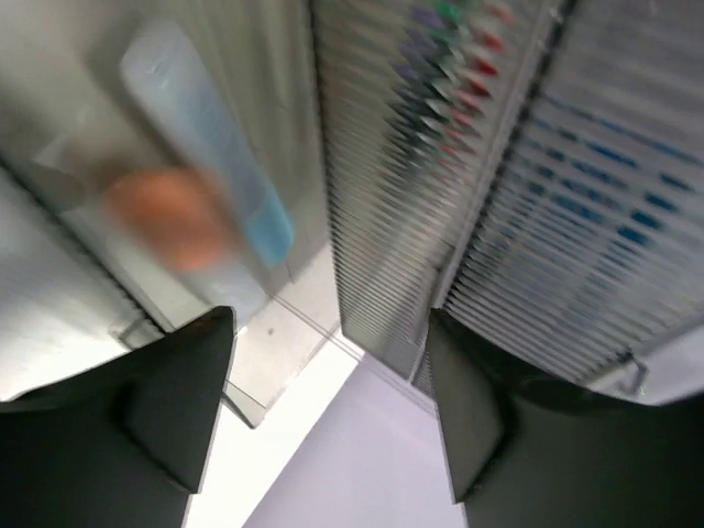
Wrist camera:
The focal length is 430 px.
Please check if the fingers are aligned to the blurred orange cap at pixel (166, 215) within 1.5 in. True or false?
False

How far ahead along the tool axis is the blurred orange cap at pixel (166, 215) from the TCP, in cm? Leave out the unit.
3.7

